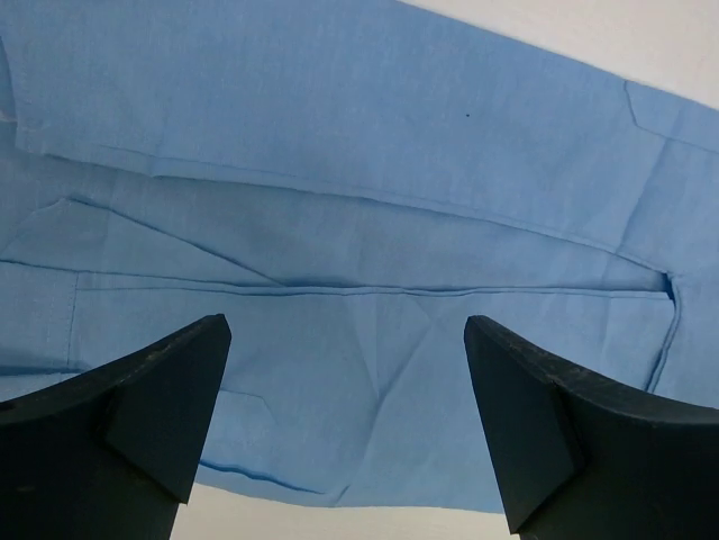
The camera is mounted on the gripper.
[request] Find the depth of the point at (x=555, y=339). I need it in cm.
[reply] 26.6
[request] Find the depth of the point at (x=554, y=318). I need it in cm.
[reply] 26.2
[request] Find the depth of the point at (x=379, y=439). I need it in cm.
[reply] 25.8
[request] Find the depth of the point at (x=340, y=468). I need it in cm.
[reply] 25.8
[request] Find the depth of the point at (x=274, y=29). I need it in cm.
[reply] 19.9
[request] Find the depth of the point at (x=385, y=35). I need it in cm.
[reply] 20.9
[request] For this image, determine the depth of the point at (x=160, y=132). I need it in cm.
[reply] 19.4
